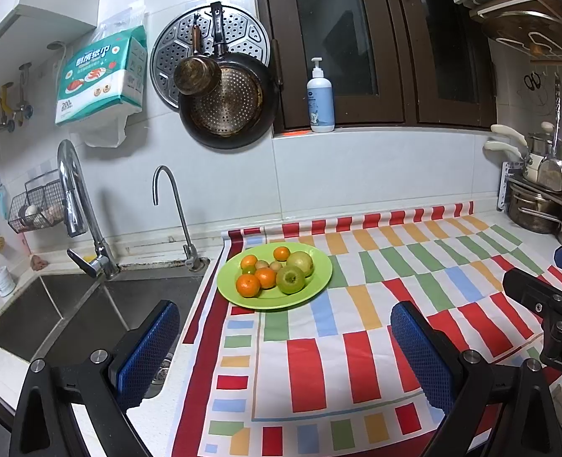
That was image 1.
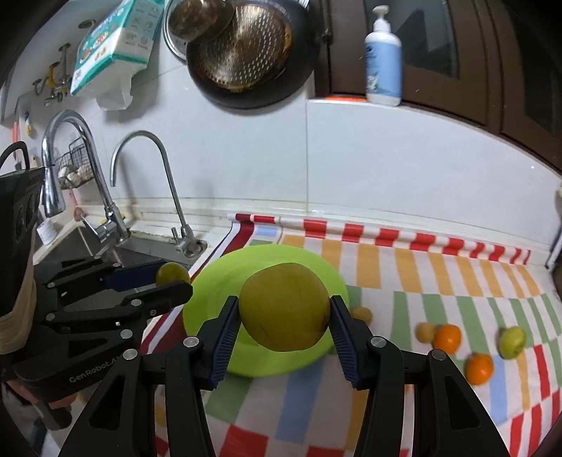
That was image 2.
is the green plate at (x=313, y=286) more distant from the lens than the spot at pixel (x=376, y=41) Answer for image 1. No
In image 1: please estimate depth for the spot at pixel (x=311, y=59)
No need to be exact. About 51 centimetres from the camera.
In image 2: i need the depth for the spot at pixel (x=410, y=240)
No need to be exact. I'd estimate 36 centimetres.
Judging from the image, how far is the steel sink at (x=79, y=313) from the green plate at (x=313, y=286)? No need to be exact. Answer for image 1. Best guess: 56 centimetres.
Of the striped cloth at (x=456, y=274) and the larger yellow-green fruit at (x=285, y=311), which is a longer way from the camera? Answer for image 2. Looks like the striped cloth.
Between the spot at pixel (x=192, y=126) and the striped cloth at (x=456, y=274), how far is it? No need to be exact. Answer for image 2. That's roughly 58 centimetres.
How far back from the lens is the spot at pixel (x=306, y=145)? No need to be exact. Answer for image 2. That's 34 centimetres.
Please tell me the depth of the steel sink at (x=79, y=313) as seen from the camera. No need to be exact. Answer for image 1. Estimated at 46 centimetres.
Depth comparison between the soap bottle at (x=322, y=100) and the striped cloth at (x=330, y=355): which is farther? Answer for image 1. The more distant is the soap bottle.
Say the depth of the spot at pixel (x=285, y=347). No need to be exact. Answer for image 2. It's roughly 10 centimetres from the lens.
